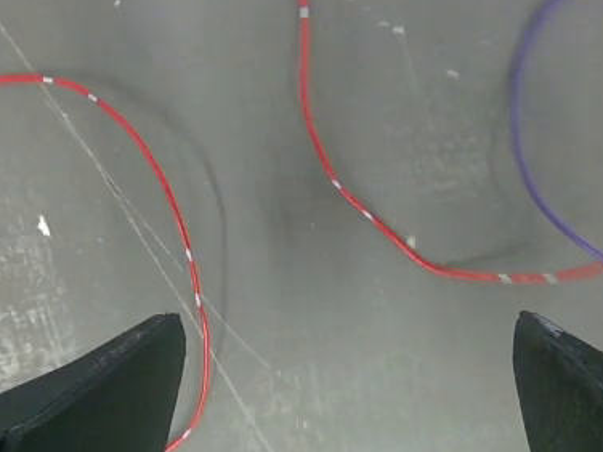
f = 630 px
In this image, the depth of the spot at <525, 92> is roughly 191 millimetres.
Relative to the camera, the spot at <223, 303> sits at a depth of 202 millimetres.
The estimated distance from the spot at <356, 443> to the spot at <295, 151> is 102 millimetres.
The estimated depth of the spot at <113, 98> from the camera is 189 millimetres.
